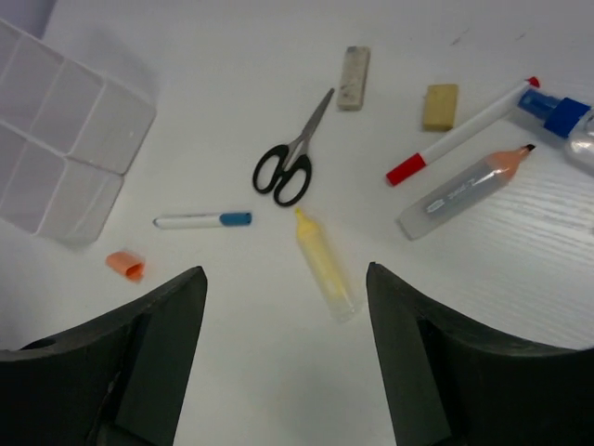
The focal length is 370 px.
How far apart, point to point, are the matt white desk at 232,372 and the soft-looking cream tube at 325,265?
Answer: 13.3 cm.
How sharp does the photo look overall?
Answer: The photo looks rather soft and slightly blurry.
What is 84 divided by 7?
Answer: It is 12.
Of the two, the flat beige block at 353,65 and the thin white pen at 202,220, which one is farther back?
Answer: The thin white pen.
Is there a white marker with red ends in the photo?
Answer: Yes, there is a white marker with red ends.
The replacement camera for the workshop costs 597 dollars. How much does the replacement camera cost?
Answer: The replacement camera costs 597 dollars.
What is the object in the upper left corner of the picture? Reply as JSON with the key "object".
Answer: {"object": "clear plastic tray with compartments"}
